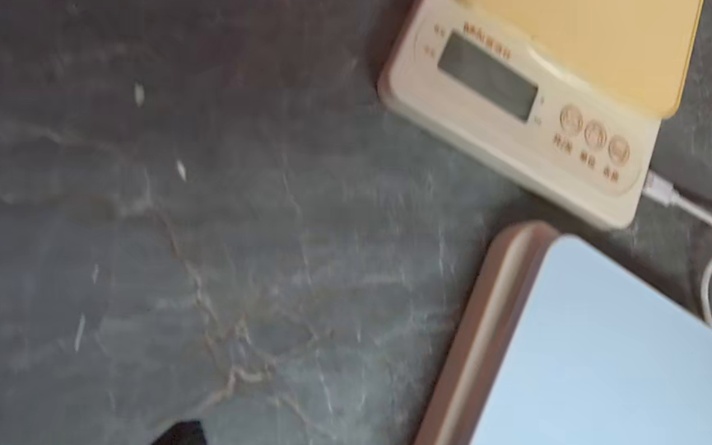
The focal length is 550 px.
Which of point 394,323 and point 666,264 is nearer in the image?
point 394,323

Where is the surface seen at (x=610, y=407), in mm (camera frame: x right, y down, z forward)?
(107, 73, 230)

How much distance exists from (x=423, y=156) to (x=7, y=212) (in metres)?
0.143

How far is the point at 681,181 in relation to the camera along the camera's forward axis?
0.277 metres

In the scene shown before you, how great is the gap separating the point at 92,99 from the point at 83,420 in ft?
0.325

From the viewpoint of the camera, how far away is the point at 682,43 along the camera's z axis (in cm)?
23.7

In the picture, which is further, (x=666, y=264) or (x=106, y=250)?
(x=666, y=264)

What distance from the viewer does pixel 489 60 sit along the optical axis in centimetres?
22.7

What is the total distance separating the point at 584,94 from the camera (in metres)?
0.238

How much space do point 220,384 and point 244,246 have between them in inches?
1.78

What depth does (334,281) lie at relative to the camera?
23.3cm

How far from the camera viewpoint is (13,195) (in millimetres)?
210

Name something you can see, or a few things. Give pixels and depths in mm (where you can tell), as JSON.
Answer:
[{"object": "white cable", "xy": [710, 216]}, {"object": "blue-topped scale", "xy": [587, 411], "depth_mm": 227}]

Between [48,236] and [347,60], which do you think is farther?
[347,60]

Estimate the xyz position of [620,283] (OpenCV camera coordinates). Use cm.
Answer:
(11.4, 2.6, 22.8)

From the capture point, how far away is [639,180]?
24.7 centimetres

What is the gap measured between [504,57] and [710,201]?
157mm

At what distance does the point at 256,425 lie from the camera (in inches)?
8.93
